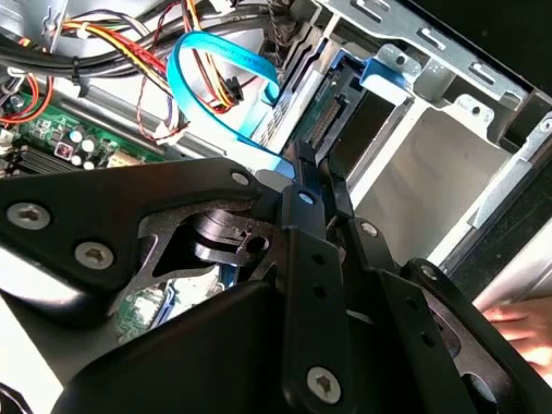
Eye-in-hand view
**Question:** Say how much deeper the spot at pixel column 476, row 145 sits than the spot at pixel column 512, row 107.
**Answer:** Estimated 53 mm.

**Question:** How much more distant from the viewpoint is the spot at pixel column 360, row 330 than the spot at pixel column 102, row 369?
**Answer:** Roughly 27 mm.

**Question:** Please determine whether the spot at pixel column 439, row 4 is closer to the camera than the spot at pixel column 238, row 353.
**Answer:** no

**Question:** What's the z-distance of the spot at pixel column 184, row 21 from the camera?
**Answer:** Looks like 216 mm.

